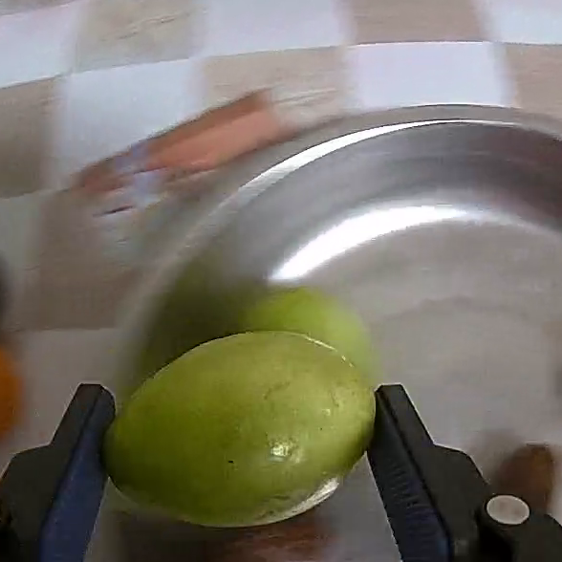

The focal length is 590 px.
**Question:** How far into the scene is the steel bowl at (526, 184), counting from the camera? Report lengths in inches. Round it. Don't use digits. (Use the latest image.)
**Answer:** eight inches

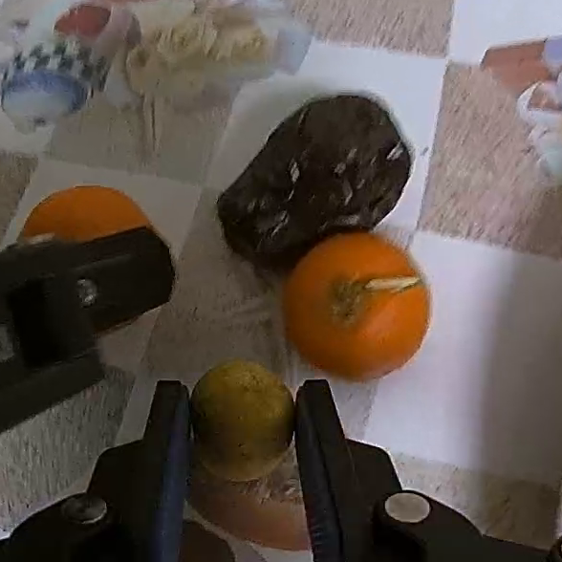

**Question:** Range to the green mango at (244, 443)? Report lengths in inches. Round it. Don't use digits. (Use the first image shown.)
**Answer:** four inches

